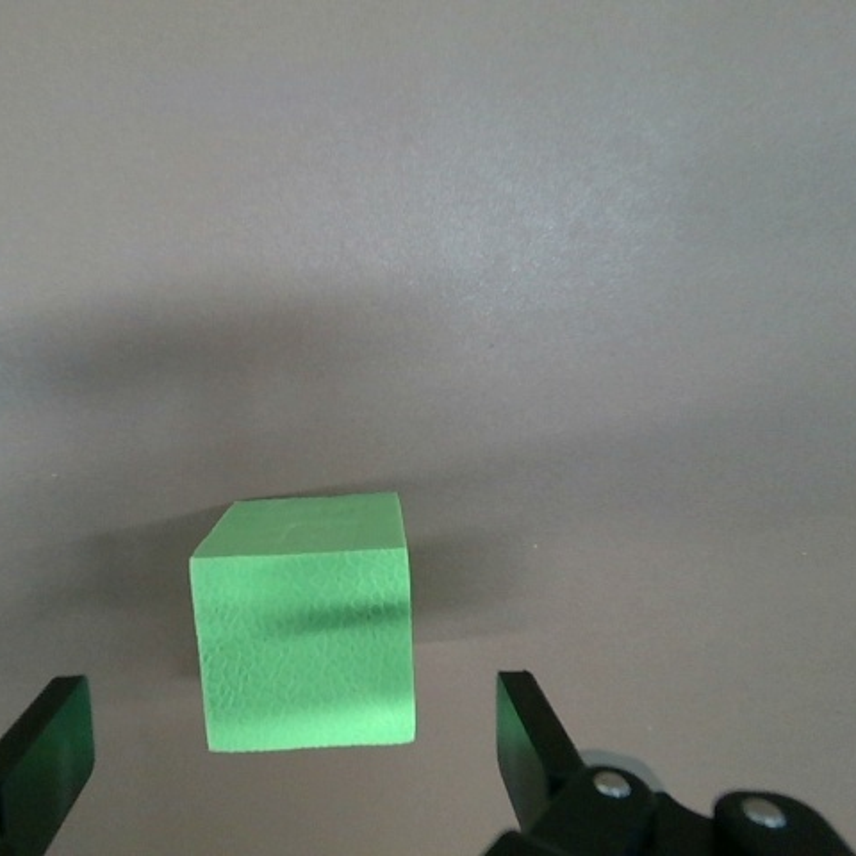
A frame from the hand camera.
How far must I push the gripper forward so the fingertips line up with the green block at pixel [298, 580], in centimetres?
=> Still 3.2 centimeters.
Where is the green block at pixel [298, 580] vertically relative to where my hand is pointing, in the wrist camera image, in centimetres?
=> 1.4 centimeters up in the wrist view.
